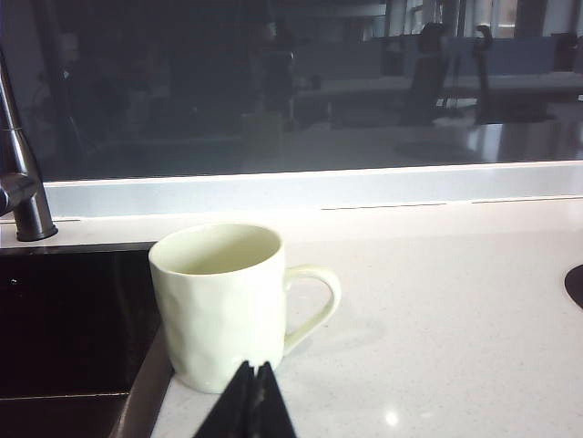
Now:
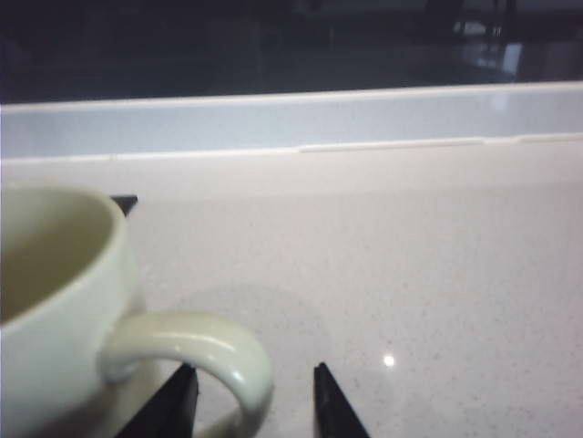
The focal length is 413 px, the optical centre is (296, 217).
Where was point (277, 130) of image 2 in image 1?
[304, 196]
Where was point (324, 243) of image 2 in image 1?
[344, 265]
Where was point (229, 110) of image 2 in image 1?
[272, 182]
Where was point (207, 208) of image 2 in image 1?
hidden
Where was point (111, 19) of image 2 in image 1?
[197, 124]
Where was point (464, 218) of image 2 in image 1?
[429, 251]
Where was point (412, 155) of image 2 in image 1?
[398, 212]
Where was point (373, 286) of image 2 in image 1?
[374, 285]
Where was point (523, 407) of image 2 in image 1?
[448, 332]
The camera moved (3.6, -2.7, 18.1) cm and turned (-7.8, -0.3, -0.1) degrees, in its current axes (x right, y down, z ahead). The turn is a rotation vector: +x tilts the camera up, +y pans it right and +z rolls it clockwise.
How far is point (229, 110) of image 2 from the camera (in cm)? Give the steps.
Match in image 1: (272, 182)
Lens distortion: small
With the camera's turn undone = (272, 182) rotated by (7.8, 0.3, 0.1) degrees = (274, 124)
Disparity in x = 274 - 229 = 45 px
Pixels from centre = 274 - 296 = -22 px
Depth = (focal length × move right - pixels from centre × move ahead) / disparity = (413 × 3.6 - (-22) × 18.1) / 45 = (1486.8 - (-398.2)) / 45 = 1885 / 45 = 41.9 cm
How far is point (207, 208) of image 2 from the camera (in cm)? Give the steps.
Match in image 1: hidden, so can't triangulate
Estimated depth ≈ 32.3 cm
